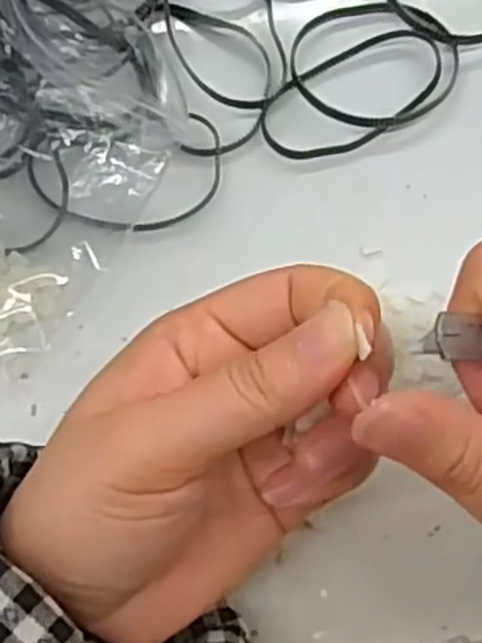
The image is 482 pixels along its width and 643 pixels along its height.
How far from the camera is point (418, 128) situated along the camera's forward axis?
30.7cm

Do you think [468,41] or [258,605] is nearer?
[258,605]

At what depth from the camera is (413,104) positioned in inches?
12.10

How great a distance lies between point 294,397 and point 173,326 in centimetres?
4.9

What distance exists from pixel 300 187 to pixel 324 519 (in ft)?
0.403

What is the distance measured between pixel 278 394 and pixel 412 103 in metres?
0.166

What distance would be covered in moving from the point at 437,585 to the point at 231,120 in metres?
0.183

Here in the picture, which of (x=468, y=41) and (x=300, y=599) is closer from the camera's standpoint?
(x=300, y=599)

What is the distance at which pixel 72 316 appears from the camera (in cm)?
29.6

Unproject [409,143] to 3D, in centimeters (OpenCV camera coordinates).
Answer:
(6.4, -6.7, 30.6)

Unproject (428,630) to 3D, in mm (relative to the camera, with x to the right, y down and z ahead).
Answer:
(61, 100, 258)

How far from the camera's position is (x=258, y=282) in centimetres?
22.0

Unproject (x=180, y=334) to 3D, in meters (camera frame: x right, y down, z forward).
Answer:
(-0.016, 0.004, 0.219)

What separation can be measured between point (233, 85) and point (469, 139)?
92 millimetres

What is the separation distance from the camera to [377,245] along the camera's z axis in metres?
0.296

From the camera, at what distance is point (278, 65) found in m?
0.315

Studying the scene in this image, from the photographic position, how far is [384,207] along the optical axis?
301 mm

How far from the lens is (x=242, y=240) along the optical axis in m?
0.302

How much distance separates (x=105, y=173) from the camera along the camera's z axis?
0.302 metres

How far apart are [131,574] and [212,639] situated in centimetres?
4.8
